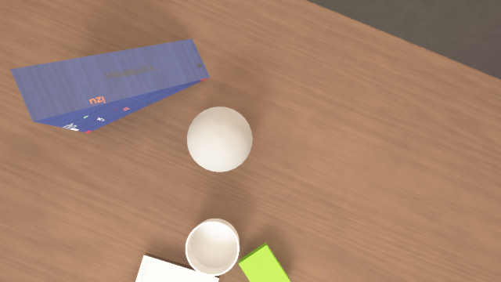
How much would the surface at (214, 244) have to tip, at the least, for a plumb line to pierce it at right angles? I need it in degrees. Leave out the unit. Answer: 0
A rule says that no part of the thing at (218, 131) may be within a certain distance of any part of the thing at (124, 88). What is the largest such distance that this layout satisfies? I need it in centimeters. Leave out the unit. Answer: 3.8
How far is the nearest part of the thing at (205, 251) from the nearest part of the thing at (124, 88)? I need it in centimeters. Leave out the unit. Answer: 14.0
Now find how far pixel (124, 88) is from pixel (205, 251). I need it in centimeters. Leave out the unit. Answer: 18.9
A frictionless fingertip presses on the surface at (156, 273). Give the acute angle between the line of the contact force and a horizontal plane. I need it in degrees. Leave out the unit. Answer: 90
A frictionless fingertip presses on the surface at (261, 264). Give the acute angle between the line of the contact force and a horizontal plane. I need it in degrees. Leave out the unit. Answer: 90
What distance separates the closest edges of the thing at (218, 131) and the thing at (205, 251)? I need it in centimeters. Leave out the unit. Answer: 5.0
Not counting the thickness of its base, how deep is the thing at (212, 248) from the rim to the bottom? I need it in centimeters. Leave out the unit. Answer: 2.6
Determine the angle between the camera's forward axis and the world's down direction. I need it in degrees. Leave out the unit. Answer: 3
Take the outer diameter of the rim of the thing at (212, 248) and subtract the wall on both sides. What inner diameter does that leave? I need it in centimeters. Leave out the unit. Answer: 5.1
